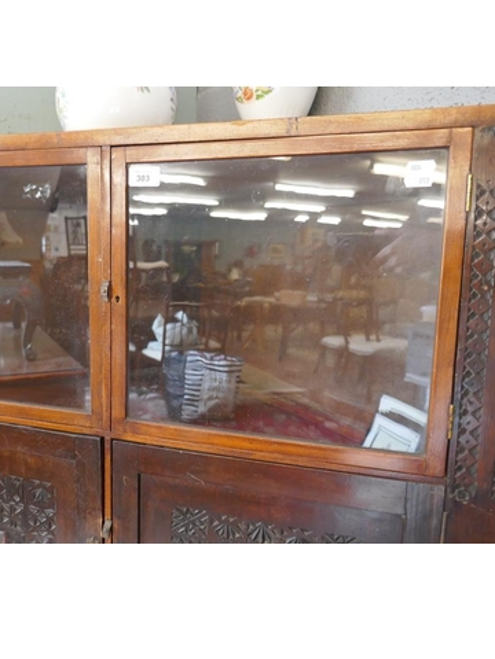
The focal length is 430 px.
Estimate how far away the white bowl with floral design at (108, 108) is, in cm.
92.1
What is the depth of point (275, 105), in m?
0.889
